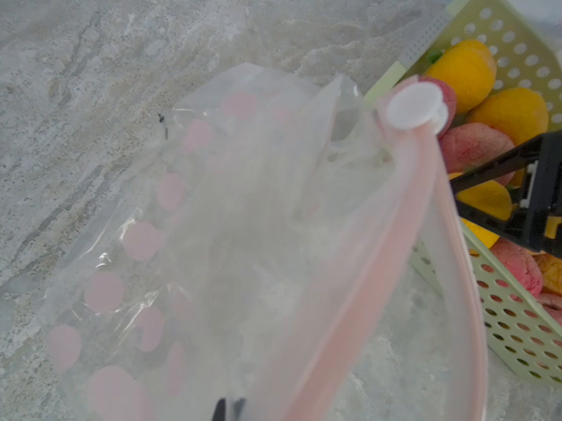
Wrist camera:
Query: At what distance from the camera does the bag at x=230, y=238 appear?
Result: It's roughly 26.1 centimeters from the lens.
